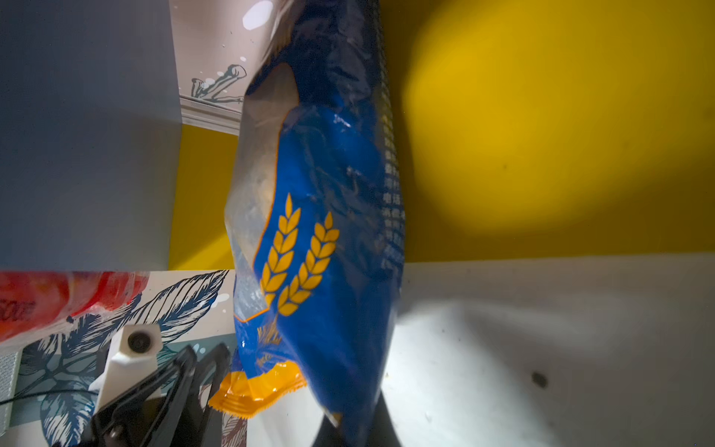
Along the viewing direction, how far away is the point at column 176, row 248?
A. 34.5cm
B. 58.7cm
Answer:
A. 34.5cm
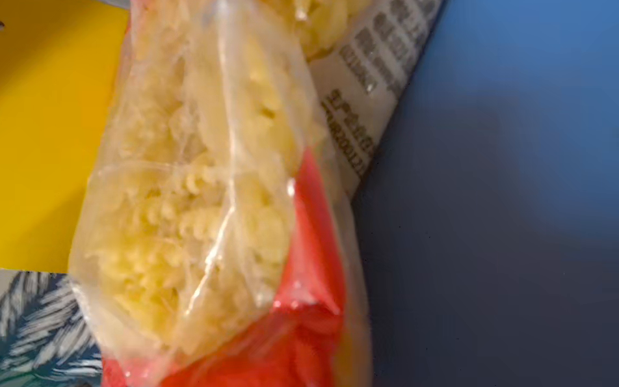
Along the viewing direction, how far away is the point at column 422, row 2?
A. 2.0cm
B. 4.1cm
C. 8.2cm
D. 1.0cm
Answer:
C. 8.2cm
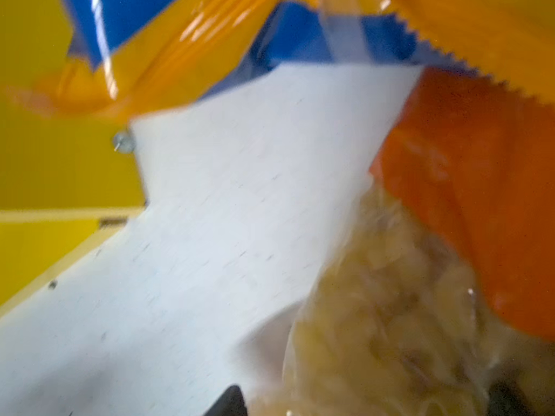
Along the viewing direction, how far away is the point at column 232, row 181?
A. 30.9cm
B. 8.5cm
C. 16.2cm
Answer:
C. 16.2cm
